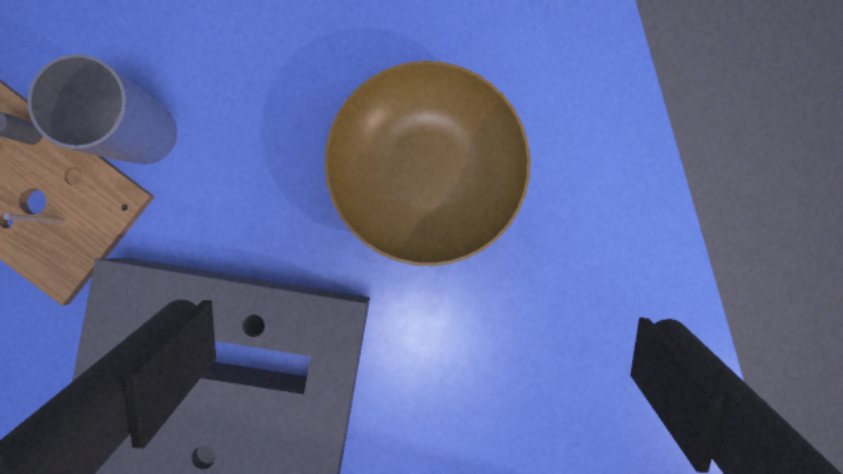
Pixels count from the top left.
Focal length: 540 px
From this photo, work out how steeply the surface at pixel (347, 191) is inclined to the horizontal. roughly 48 degrees
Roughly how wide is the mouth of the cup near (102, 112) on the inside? roughly 2.5 inches
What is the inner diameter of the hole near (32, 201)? roughly 0.9 inches
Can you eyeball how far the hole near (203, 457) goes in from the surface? roughly 0.5 inches
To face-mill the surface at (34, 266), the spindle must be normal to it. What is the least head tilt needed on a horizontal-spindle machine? roughly 90 degrees
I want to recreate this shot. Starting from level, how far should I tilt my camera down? roughly 87 degrees
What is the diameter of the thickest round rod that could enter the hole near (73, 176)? roughly 0.6 inches
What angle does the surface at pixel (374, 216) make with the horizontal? roughly 36 degrees
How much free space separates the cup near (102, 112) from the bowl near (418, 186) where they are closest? roughly 5.4 inches
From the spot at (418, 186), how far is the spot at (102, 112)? roughly 11.1 inches
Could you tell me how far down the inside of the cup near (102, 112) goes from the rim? roughly 3.9 inches
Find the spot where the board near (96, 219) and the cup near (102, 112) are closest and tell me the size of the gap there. roughly 0.4 inches
